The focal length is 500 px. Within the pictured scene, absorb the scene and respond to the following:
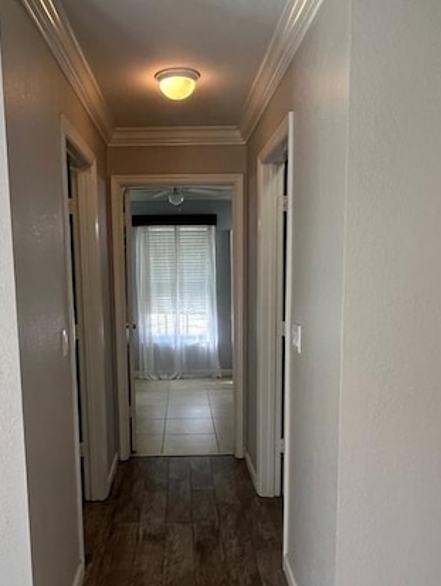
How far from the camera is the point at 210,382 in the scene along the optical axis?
6449 mm

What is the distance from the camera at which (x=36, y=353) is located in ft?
5.49

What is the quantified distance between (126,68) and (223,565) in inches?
97.1

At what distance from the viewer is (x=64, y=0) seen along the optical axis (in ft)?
6.08

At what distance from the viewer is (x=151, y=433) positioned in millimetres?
4398

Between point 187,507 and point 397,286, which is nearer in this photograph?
point 397,286

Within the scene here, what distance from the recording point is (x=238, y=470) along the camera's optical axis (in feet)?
11.7

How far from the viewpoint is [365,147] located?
1.52 metres

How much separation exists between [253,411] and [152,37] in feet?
7.87

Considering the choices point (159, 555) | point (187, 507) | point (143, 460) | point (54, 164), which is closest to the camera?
point (54, 164)

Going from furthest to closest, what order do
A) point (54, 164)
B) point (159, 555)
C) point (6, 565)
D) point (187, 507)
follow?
point (187, 507)
point (159, 555)
point (54, 164)
point (6, 565)

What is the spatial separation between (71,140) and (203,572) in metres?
2.13

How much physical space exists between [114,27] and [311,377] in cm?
160

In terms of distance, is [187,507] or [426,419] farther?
[187,507]

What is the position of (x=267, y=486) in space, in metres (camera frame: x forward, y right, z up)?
(3.13, 0.29, -1.25)

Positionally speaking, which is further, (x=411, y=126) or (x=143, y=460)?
(x=143, y=460)

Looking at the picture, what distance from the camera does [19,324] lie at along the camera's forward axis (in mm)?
1496

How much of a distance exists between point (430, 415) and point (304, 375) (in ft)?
1.89

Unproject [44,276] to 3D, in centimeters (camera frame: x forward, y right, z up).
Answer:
(181, -65, 5)

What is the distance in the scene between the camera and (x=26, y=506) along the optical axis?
1.50 meters

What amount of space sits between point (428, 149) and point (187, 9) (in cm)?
106

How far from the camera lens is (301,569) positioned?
79.9 inches

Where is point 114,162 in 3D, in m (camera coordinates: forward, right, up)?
(3.60, -0.77, 0.92)
